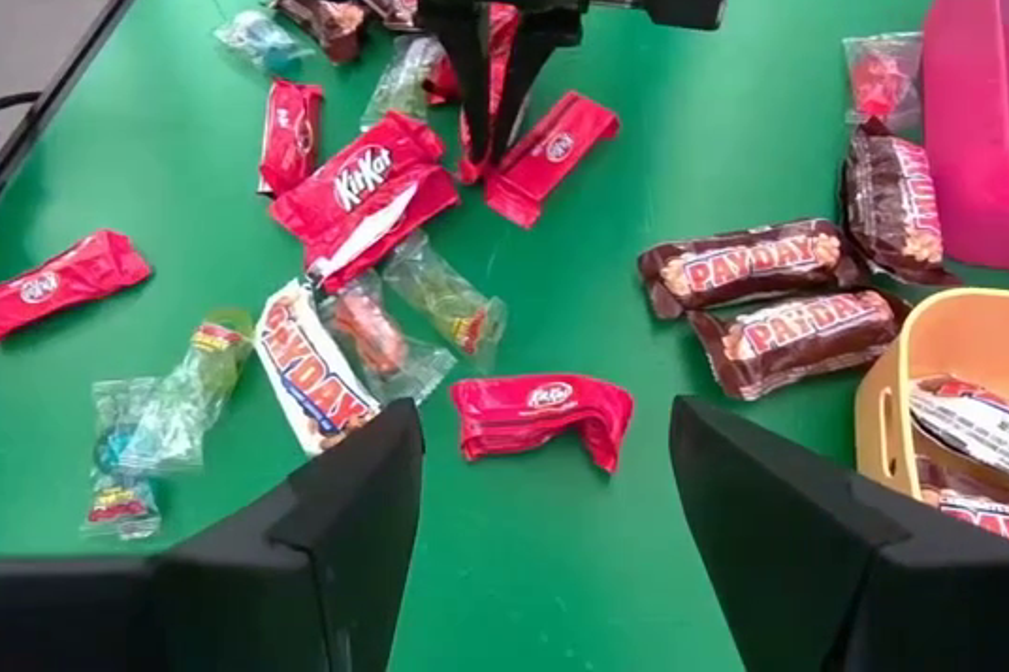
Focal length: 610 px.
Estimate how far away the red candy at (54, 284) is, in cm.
31.1
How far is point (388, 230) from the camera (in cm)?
30.2
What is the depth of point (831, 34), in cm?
35.6
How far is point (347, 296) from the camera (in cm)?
29.0
